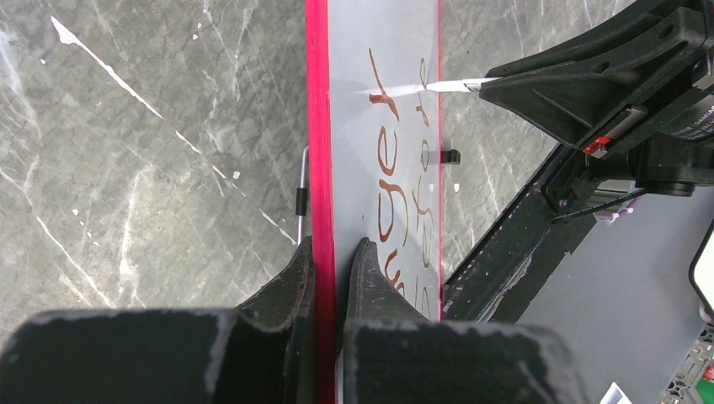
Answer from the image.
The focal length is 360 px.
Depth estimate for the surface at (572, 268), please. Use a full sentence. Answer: The depth at the surface at (572, 268) is 0.510 metres.
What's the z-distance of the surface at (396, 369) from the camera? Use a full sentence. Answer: The estimated depth of the surface at (396, 369) from the camera is 0.033 metres.
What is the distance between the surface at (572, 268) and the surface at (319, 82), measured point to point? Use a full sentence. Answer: Taking depth into account, the surface at (572, 268) and the surface at (319, 82) are 0.526 metres apart.
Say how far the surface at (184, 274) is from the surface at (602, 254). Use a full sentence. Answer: The 3D distance between the surface at (184, 274) and the surface at (602, 254) comes to 0.558 metres.
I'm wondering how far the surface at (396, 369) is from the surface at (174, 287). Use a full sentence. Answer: Measured in 3D, the distance from the surface at (174, 287) to the surface at (396, 369) is 0.338 metres.
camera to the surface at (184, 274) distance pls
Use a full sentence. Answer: The distance from the camera to the surface at (184, 274) is 0.324 metres.
